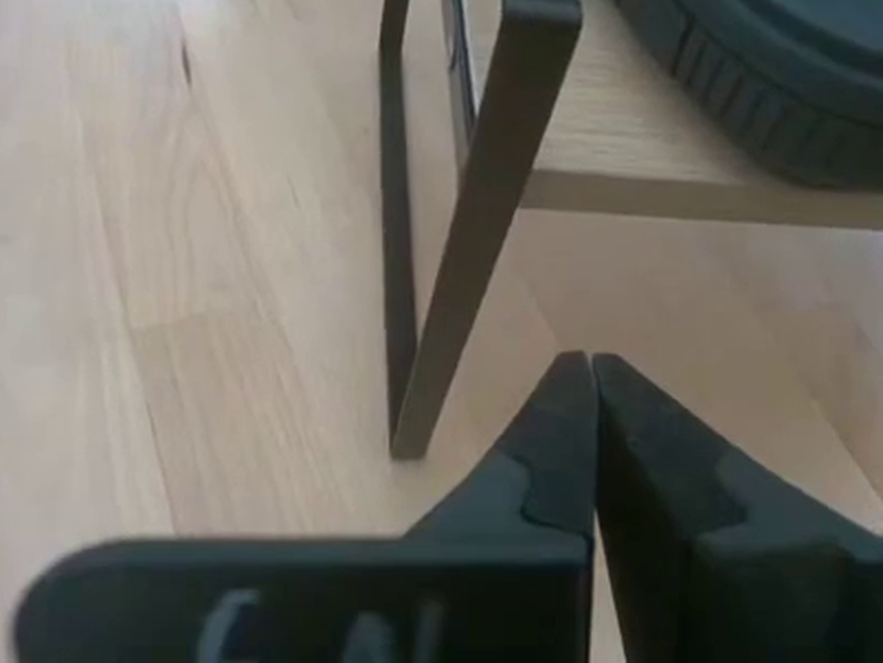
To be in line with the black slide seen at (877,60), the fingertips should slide 5cm to the right.
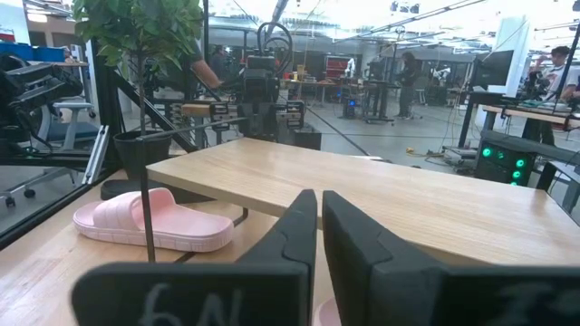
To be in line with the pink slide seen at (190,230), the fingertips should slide 15cm to the left.
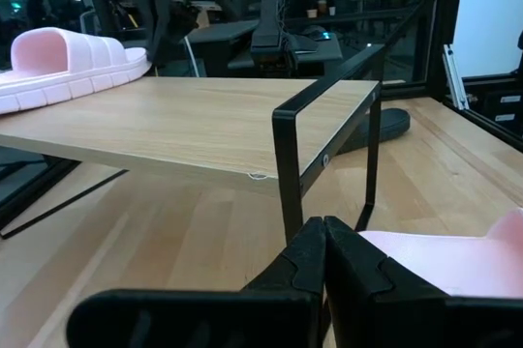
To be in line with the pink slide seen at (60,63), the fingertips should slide 28cm to the left.
